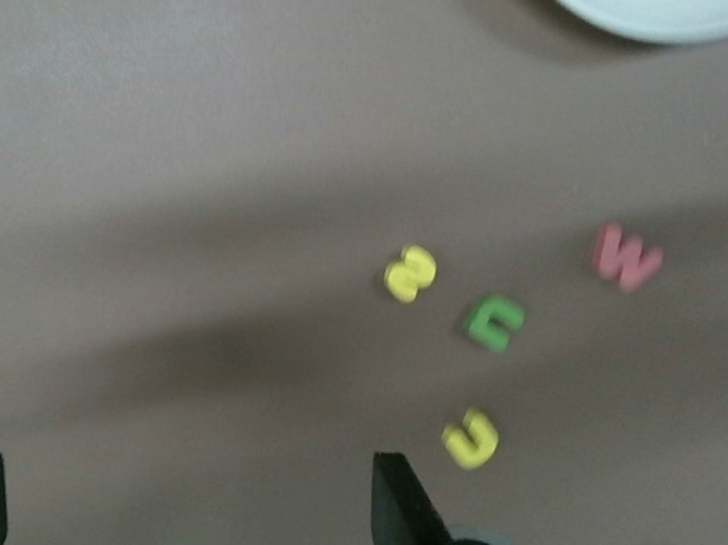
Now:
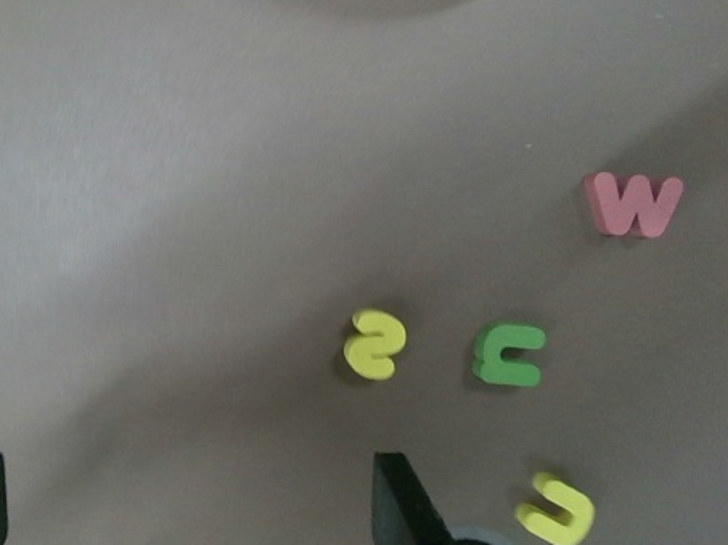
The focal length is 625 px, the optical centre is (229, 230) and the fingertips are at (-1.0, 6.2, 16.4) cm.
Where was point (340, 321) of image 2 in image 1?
[392, 248]
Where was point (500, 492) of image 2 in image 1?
[441, 412]
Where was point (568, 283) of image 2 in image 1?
[554, 291]
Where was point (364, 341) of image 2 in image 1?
[402, 269]
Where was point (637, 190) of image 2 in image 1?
[632, 246]
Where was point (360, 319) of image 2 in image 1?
[408, 249]
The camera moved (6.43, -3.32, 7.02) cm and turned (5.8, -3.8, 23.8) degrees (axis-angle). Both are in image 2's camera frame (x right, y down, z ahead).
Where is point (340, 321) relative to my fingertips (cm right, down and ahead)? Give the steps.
In image 1: (392, 248)
Lens distortion: small
Corrected for the turn = (392, 248) rotated by (-5.8, 3.8, -23.8) degrees = (443, 233)
Shift in x = 443 - 340 = 103 px
Pixels from centre = 443 - 229 = 214 px
Depth = (focal length * move right - pixels from centre * move ahead) / shift = (625 * 6.43 - 214 * 7.02) / 103 = (4018.75 - 1502.28) / 103 = 2516.47 / 103 = 24.4 cm
Right of the camera = (x - centre x) * depth / focal length = (340 - 229) * 24.4 / 625 = 4.3 cm
Down from the camera = (y - centre y) * depth / focal length = (321 - 230) * 24.4 / 625 = 3.6 cm
From the fingertips = (right, down, depth) - fingertips = (4.3, 3.6, 24.4) - (-1.0, 6.2, 16.4) = (5.3, -2.6, 8.0) cm
Would the fingertips close on that exact spot? no
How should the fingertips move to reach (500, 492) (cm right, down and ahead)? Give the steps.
In image 1: (441, 412)
Lens distortion: small
Corrected for the turn = (441, 412) rotated by (-5.8, 3.8, -23.8) degrees = (567, 370)
Shift in y = 370 - 492 = -122 px
Pixels from centre = 370 - 230 = 140 px
Depth = (focal length * move down - pixels from centre * move ahead) / shift = (625 * (-3.32) - 140 * 7.02) / (-122) = (-2075 - 982.8) / (-122) = -3057.8 / (-122) = 25.1 cm
Right of the camera = (x - centre x) * depth / focal length = (500 - 229) * 25.1 / 625 = 10.9 cm
Down from the camera = (y - centre y) * depth / focal length = (492 - 230) * 25.1 / 625 = 10.5 cm
From the fingertips = (right, down, depth) - fingertips = (10.9, 10.5, 25.1) - (-1.0, 6.2, 16.4) = (11.9, 4.3, 8.7) cm
Would the fingertips close on that exact spot? no
